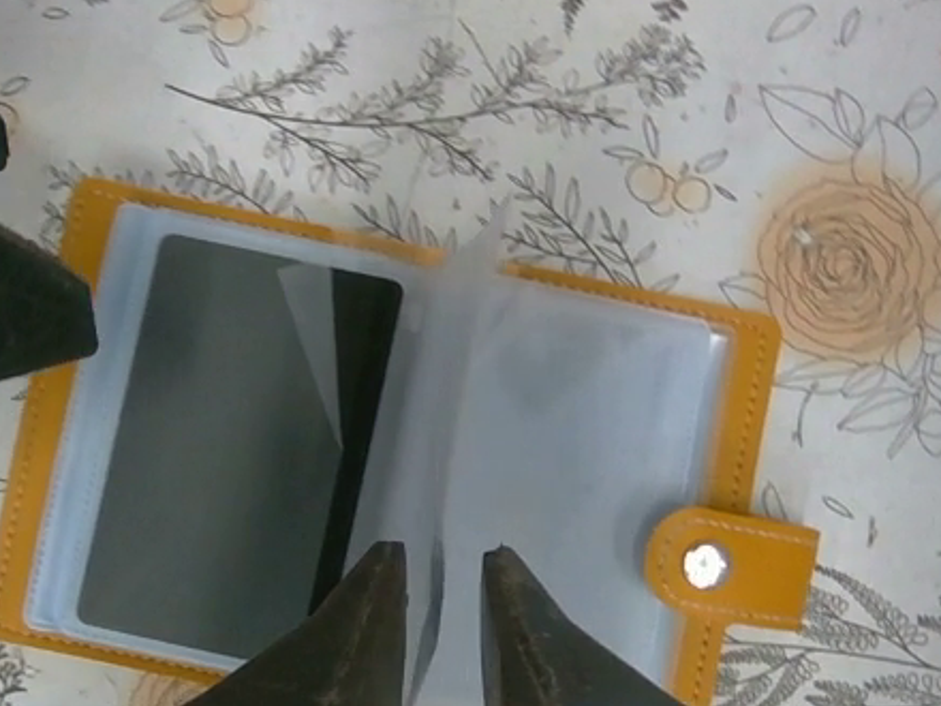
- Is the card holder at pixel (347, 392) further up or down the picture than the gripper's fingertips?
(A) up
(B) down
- A
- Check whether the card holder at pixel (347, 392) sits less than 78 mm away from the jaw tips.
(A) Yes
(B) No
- A
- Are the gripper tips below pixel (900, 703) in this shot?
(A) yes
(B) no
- B
